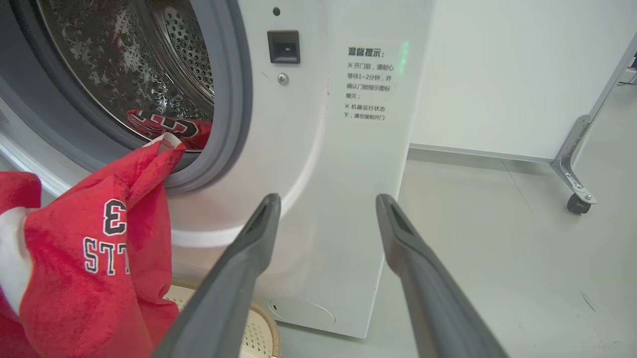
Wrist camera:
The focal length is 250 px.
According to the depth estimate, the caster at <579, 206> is 25 inches from the camera.
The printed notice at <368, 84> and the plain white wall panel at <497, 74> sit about 27 inches from each other.
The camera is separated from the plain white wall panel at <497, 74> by 25 inches.
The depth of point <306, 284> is 13 inches.
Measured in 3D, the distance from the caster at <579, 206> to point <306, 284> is 32 inches.
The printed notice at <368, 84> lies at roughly 6 inches from the camera.
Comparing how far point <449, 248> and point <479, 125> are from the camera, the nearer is point <449, 248>.
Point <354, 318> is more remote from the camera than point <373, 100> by 8 inches.
